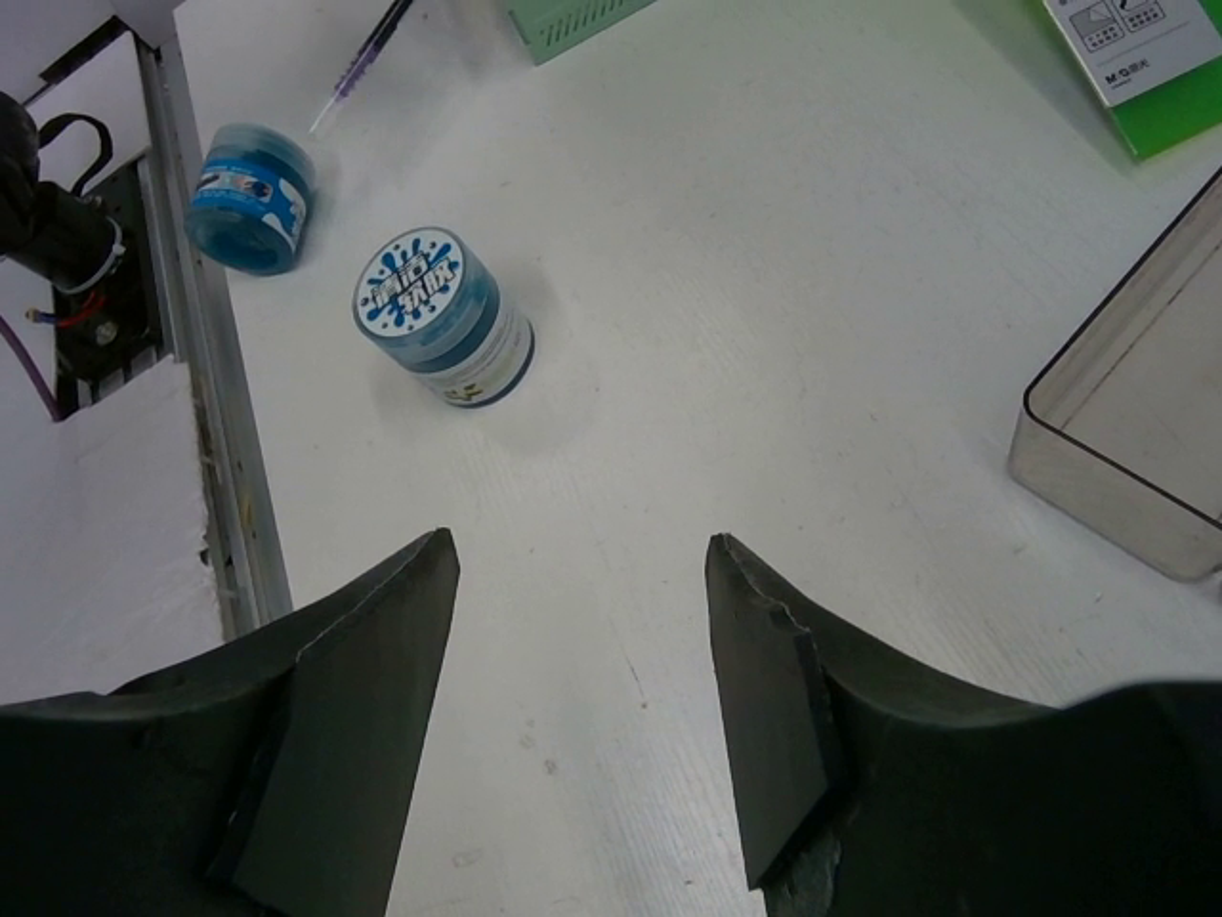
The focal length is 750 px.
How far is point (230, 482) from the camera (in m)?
0.452
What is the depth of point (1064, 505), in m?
0.279
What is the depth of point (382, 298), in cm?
35.2
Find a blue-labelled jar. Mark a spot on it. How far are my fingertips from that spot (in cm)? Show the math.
Where the fingertips would meet: pixel (579, 553), depth ≈ 14.9 cm
Blue-labelled jar: pixel (430, 306), depth ≈ 34.0 cm
Forward = object depth - fingertip depth = 34.0 - 14.9 = 19.1 cm
Right of the fingertips ≈ -7.6 cm
Down from the fingertips ≈ -9.1 cm
Straight-line distance = √(forward² + right² + down²) = √(19.1² + (-7.6)² + (-9.1)²) = 22.5 cm
